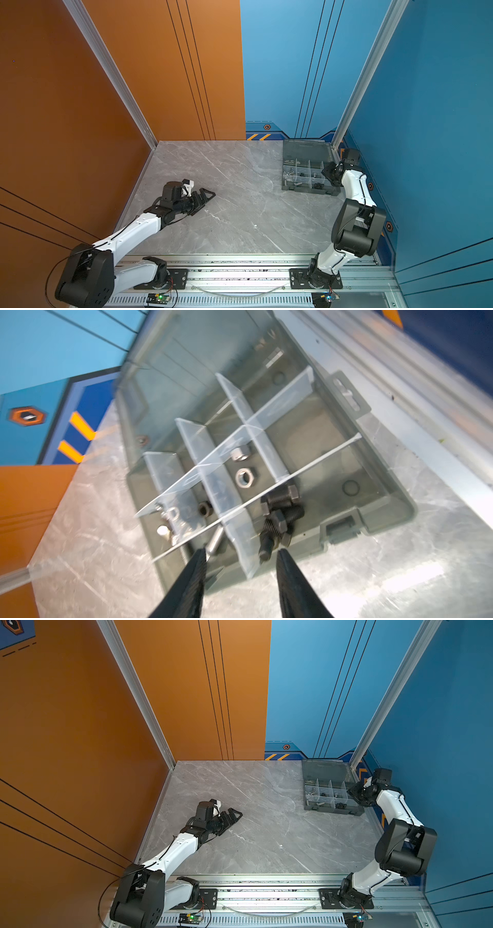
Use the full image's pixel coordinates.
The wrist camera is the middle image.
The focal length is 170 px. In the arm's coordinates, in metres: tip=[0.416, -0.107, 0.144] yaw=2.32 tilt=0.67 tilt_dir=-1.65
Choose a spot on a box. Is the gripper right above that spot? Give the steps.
Box: pixel (386, 496)
Going straight down, the gripper lands at: (286, 508)
Error right in the picture ~ 0.091 m
Error up in the picture ~ 0.017 m
Picture right, in the arm's axes = (cos(yaw), sin(yaw)) = (cos(2.32), sin(2.32)) = (-0.681, 0.732)
Picture up, in the arm's axes = (-sin(yaw), cos(yaw)) = (-0.732, -0.681)
Move = error right * picture right + error up * picture up = 0.091 * (-0.681, 0.732) + 0.017 * (-0.732, -0.681) = (-0.074, 0.055) m
Goal = tip + move = (0.416, -0.107) + (-0.074, 0.055) = (0.342, -0.052) m
Distance to move = sqrt((-0.074)**2 + 0.055**2) = 0.092 m
Lined up (within 0.02 m)? 0.092 >= 0.02, so no
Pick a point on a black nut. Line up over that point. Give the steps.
Black nut: pixel (204, 509)
Going straight down, the gripper lands at: (286, 508)
Error right in the picture ~ -0.124 m
Error up in the picture ~ -0.019 m
Picture right, in the arm's axes = (cos(yaw), sin(yaw)) = (cos(2.32), sin(2.32)) = (-0.681, 0.732)
Picture up, in the arm's axes = (-sin(yaw), cos(yaw)) = (-0.732, -0.681)
Move = error right * picture right + error up * picture up = -0.124 * (-0.681, 0.732) + (-0.019) * (-0.732, -0.681) = (0.098, -0.078) m
Goal = tip + move = (0.416, -0.107) + (0.098, -0.078) = (0.514, -0.185) m
Distance to move = sqrt(0.098**2 + (-0.078)**2) = 0.125 m
Lined up before moving (within 0.02 m)? 0.125 >= 0.02, so no
